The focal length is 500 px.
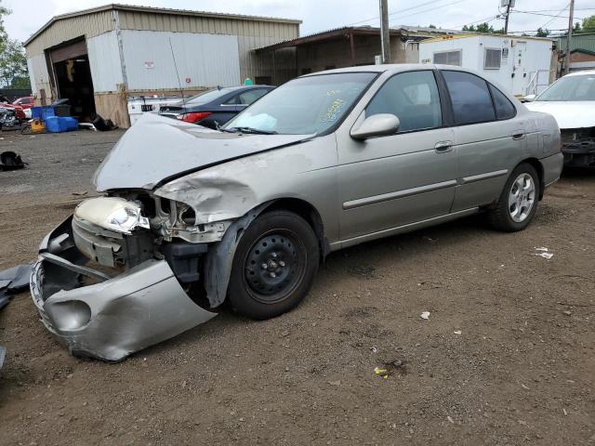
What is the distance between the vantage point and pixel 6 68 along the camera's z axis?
7262 centimetres

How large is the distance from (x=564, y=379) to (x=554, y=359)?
203 millimetres

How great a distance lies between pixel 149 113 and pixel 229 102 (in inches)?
247

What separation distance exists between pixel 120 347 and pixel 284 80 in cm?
2516

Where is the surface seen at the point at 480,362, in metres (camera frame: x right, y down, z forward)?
(1.06, 0.81, 2.93)

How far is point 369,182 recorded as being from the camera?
12.6 feet

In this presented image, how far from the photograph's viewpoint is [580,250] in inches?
186

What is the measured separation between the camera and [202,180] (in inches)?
119

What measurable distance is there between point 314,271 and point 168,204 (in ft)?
3.76

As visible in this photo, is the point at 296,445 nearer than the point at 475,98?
Yes

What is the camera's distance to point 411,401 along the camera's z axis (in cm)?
261

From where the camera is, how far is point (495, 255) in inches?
182

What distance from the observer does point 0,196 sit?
7.84 m

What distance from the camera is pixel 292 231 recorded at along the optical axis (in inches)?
136

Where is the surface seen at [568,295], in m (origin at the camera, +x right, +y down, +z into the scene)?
(2.03, 0.55, 3.77)

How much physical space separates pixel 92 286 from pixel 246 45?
2342cm

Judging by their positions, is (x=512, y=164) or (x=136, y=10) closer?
(x=512, y=164)

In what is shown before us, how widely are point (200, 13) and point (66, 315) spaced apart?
2154 centimetres

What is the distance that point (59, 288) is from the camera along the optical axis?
3613mm

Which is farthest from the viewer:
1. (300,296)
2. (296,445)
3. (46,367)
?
(300,296)

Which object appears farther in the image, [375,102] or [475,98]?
[475,98]

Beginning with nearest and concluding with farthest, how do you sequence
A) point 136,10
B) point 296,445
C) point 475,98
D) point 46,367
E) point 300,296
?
point 296,445 → point 46,367 → point 300,296 → point 475,98 → point 136,10

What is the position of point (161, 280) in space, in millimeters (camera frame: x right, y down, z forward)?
(-793, 333, 2939)
